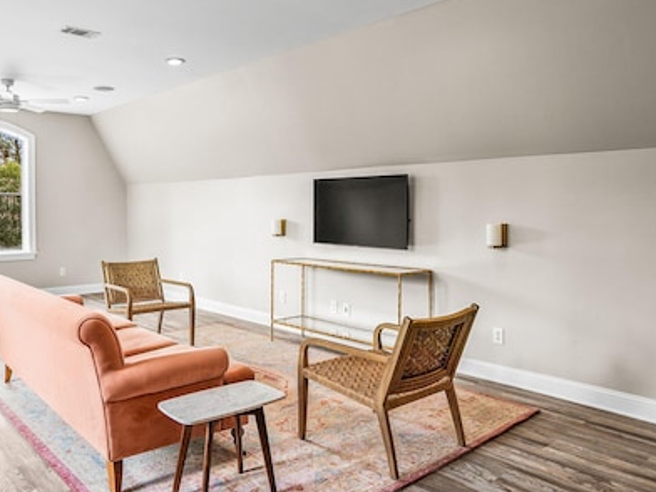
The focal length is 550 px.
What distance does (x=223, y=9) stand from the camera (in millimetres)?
3353

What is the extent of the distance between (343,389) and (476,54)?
2.29 meters

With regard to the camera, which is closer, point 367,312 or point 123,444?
point 123,444

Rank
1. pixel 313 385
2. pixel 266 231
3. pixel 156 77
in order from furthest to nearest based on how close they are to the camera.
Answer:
pixel 266 231, pixel 156 77, pixel 313 385

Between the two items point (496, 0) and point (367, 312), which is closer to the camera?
point (496, 0)

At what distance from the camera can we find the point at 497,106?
395 cm

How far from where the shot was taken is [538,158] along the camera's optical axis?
413 cm

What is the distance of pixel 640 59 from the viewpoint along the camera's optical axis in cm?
326

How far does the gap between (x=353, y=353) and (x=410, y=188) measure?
79.7 inches

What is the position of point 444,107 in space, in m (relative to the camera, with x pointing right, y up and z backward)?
(0.84, 1.02, -4.17)

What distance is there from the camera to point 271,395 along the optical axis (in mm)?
2467

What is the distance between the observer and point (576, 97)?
3626mm

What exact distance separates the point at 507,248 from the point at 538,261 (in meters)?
0.23

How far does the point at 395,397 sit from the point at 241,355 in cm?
229

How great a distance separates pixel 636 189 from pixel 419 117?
1.51 m

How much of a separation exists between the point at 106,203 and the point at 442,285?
5.40 m

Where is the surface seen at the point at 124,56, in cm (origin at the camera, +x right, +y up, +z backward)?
(-166, 155, -430)

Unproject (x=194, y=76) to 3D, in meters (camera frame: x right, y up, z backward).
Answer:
(-1.25, 1.59, -5.02)

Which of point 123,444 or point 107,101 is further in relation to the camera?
point 107,101

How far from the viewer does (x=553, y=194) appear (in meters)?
4.07

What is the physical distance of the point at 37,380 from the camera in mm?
3160

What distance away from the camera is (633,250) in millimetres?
3784

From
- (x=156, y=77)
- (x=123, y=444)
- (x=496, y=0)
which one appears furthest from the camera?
(x=156, y=77)
